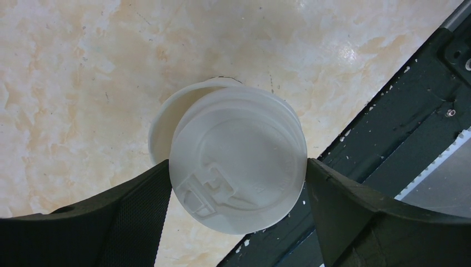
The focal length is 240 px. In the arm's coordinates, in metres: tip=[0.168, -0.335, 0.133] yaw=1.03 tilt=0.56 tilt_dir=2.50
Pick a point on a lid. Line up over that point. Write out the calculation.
Lid: pixel (239, 150)
Spot straight below the gripper: (239, 164)
Gap right in the picture ≈ -0.001 m
Gap up in the picture ≈ 0.017 m
Picture right, in the arm's axes = (cos(yaw), sin(yaw)) = (cos(1.03), sin(1.03)) = (0.515, 0.857)
Picture up, in the arm's axes = (-sin(yaw), cos(yaw)) = (-0.857, 0.515)
Move = gap right × picture right + gap up × picture up = -0.001 × (0.515, 0.857) + 0.017 × (-0.857, 0.515) = (-0.015, 0.008) m
Target = tip + move = (0.168, -0.335) + (-0.015, 0.008) = (0.153, -0.327) m
Length of the move = √((-0.015)² + 0.008²) = 0.017 m
Lined up before moving (within 0.02 m)? 0.017 < 0.02, so yes
